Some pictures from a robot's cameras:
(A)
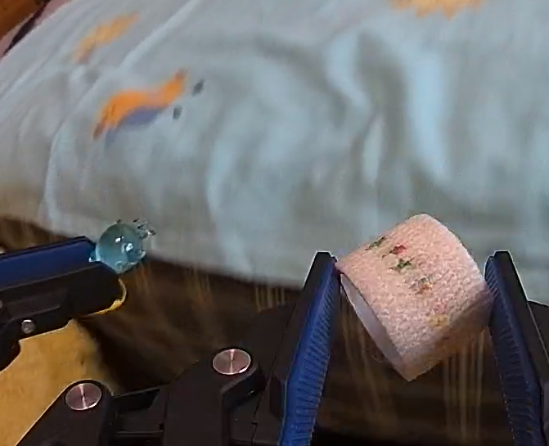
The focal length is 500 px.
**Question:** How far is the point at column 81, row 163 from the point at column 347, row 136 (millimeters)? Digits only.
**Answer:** 153

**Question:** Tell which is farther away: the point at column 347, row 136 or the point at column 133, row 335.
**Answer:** point at column 133, row 335

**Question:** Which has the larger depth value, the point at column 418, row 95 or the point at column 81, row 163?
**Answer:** point at column 81, row 163

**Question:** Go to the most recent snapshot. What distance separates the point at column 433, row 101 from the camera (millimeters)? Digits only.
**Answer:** 189

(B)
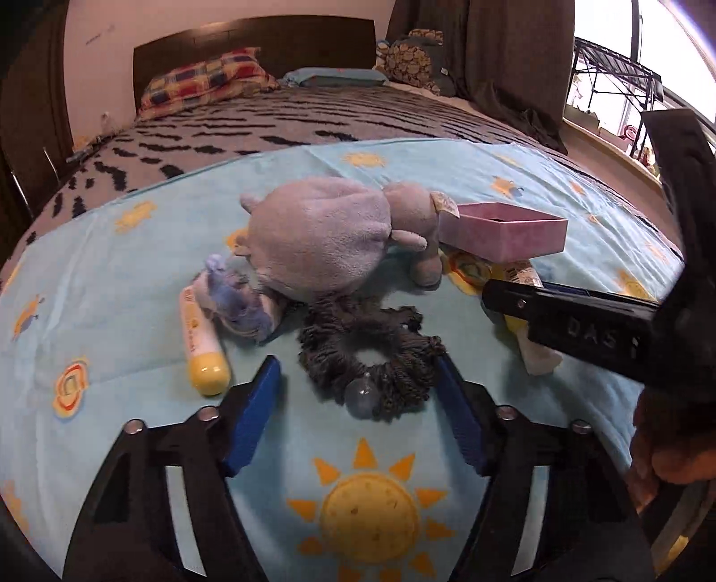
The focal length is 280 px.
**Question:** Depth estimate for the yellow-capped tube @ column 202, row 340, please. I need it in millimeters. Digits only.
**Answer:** 120

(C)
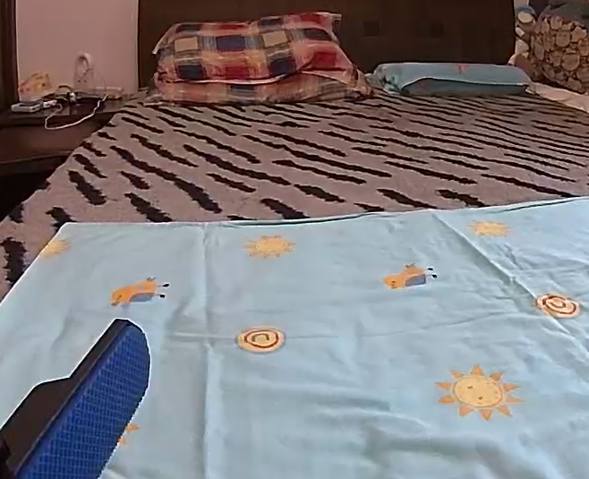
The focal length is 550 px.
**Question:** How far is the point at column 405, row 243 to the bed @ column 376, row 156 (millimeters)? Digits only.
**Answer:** 426

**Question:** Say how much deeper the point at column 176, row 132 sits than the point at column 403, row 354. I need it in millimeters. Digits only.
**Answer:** 889

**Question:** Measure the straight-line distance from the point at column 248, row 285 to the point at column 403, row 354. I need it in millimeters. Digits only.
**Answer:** 197

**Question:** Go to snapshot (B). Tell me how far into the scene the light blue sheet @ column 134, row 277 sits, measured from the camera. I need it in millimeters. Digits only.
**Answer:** 164

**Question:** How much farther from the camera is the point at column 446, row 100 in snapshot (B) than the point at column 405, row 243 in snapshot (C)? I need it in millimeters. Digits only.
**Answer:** 401

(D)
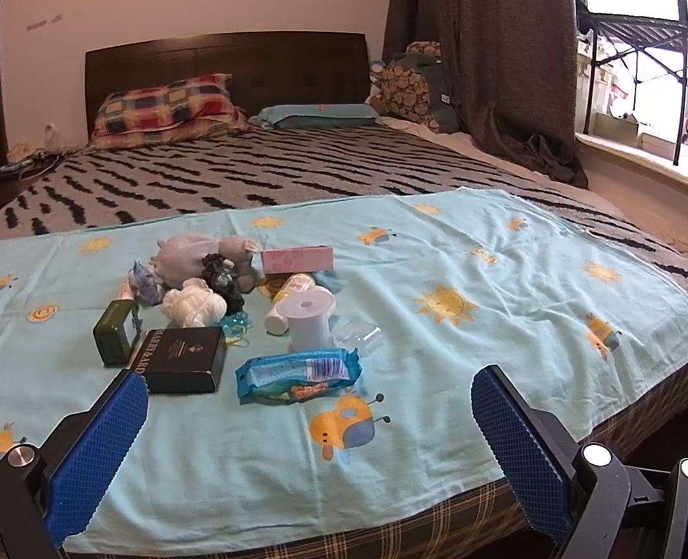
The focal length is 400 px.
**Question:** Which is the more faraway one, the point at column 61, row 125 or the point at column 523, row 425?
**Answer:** point at column 61, row 125

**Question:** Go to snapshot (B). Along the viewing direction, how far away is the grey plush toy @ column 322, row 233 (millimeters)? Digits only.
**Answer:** 124

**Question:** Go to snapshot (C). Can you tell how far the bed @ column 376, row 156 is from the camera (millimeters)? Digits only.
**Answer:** 1059

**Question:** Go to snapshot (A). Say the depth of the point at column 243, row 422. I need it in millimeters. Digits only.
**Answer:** 77

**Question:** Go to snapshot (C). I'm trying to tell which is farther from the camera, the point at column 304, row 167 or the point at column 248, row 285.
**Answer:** point at column 304, row 167

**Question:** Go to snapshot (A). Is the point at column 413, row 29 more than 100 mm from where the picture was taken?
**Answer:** Yes

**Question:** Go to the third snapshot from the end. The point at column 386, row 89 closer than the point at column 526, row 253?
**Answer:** No

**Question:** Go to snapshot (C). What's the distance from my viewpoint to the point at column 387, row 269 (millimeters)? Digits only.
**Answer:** 609

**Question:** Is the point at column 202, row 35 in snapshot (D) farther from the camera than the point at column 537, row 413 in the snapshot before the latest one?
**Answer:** Yes

